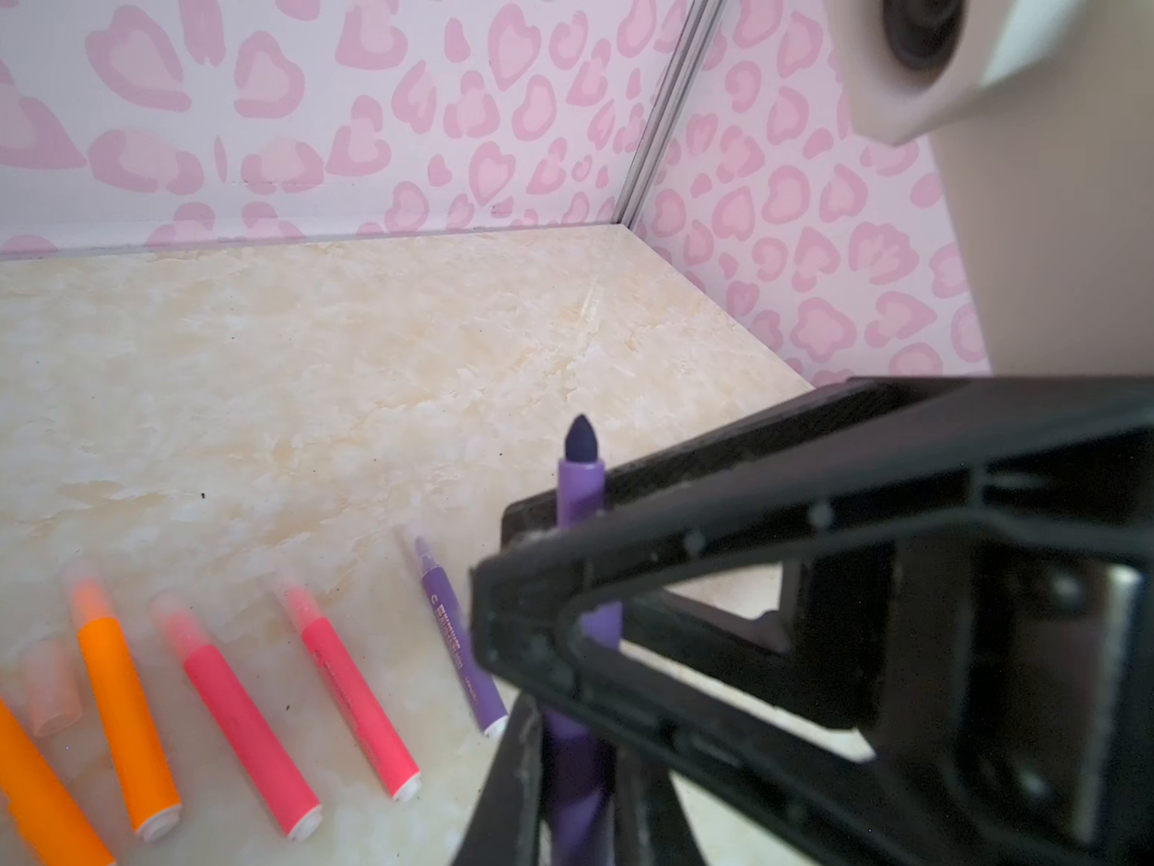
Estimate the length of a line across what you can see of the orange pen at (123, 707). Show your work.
Real size: about 14.0 cm
Edges: (78, 564), (163, 834)
Size in pixels = sqrt((163 - 78)^2 + (834 - 564)^2) = 283 px
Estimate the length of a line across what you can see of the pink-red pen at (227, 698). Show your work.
Real size: about 13.8 cm
Edges: (162, 593), (311, 832)
Size in pixels = sqrt((311 - 162)^2 + (832 - 593)^2) = 282 px
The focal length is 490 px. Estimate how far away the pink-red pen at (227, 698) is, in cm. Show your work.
Distance from the camera = focal length * real size / size in pixels = 490 * 13.8 / 282 = 24.0 cm
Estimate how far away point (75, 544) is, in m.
0.266
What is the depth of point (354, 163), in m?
0.528
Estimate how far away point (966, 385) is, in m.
0.073
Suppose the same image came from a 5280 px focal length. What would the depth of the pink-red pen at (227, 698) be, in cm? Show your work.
Distance from the camera = focal length * real size / size in pixels = 5280 * 13.8 / 282 = 258.4 cm
